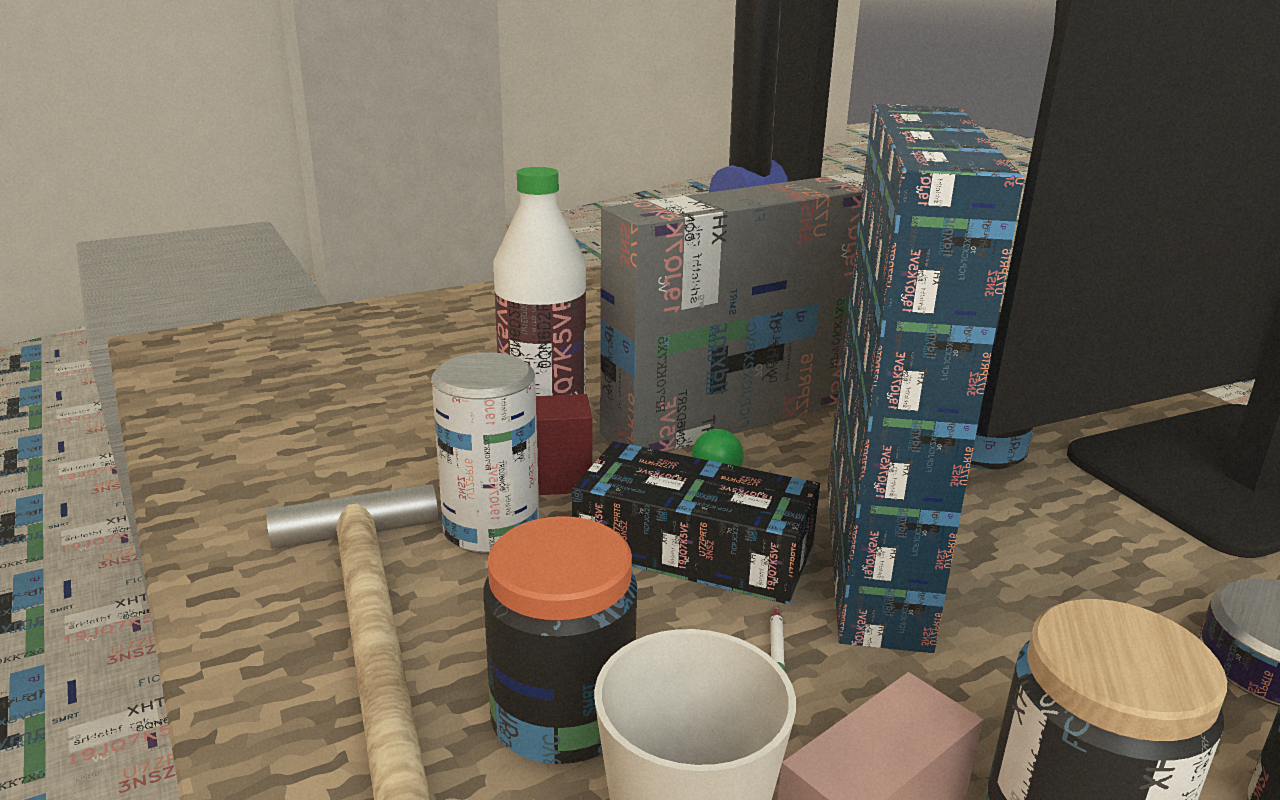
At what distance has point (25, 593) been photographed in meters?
1.837

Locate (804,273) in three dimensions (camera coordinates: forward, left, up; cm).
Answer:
(80.5, -13.2, 10.2)

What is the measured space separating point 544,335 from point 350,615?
252 millimetres

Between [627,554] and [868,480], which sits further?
[868,480]

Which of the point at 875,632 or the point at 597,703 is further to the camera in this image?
the point at 875,632

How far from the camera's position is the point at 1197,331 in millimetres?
685

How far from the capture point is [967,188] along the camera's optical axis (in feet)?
1.549

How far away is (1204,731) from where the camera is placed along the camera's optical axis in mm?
399

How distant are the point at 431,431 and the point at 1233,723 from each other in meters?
0.588

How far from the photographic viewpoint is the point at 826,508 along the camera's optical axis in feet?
2.403

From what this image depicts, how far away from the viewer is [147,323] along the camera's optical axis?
151.5cm

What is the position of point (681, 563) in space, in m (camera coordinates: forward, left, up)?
(0.645, -0.027, -0.105)

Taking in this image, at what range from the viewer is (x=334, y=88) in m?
2.919

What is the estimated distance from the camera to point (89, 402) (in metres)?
2.540

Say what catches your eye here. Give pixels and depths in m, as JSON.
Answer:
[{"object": "ball", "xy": [719, 447], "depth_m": 0.741}, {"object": "jar", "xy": [1109, 708], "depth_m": 0.395}]

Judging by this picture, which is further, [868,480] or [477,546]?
[477,546]

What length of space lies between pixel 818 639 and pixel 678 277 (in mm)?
284

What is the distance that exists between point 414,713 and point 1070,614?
33.3cm
